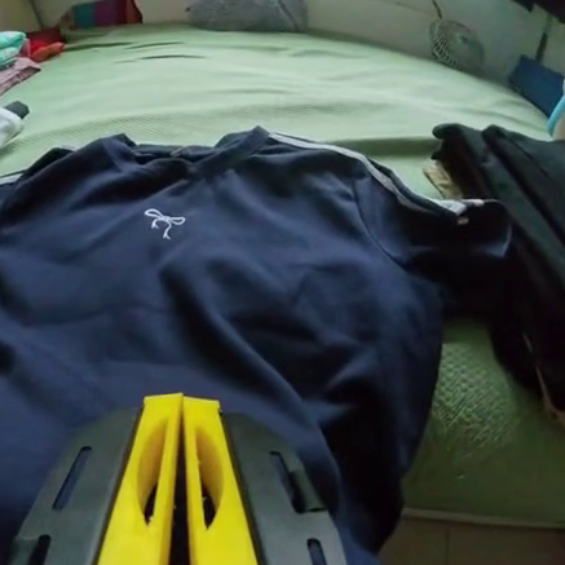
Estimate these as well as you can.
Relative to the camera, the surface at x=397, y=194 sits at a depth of 379 mm.
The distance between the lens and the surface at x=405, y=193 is 371 mm.
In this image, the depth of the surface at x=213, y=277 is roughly 285 mm.
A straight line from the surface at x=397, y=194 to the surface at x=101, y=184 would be 305 mm long.
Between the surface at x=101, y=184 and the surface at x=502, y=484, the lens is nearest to the surface at x=502, y=484.
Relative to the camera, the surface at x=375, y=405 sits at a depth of 238 mm.
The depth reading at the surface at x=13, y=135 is 460 mm.
